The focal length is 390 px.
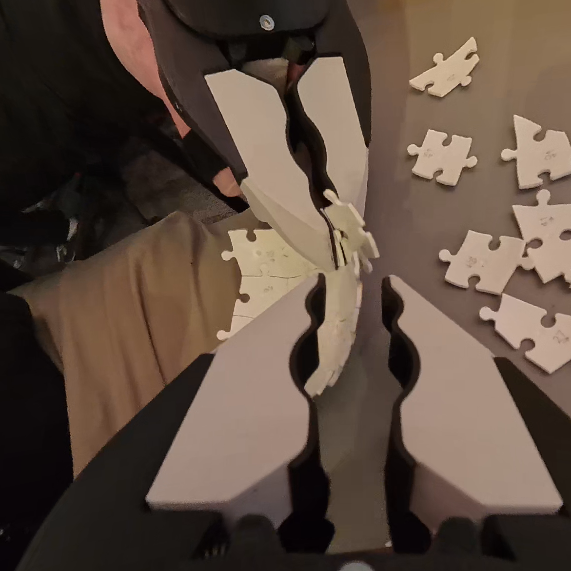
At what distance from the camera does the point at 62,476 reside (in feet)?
0.887

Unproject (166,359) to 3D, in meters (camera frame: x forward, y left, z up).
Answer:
(0.324, 0.087, -0.061)

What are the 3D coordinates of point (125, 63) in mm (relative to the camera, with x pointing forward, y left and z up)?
(240, 80, 115)

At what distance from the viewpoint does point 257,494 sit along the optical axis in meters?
0.064

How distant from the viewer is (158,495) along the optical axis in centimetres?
6.6

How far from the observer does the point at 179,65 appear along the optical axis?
169 mm

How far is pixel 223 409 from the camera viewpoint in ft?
0.265

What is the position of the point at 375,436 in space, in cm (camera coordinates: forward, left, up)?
(16.7, -4.2, -7.0)

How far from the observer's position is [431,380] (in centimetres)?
8.1

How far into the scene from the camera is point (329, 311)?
187 mm

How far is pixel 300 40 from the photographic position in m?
0.182

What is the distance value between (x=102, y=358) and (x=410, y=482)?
1.005 feet

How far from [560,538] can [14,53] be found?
1.050 feet

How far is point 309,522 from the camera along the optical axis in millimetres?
169
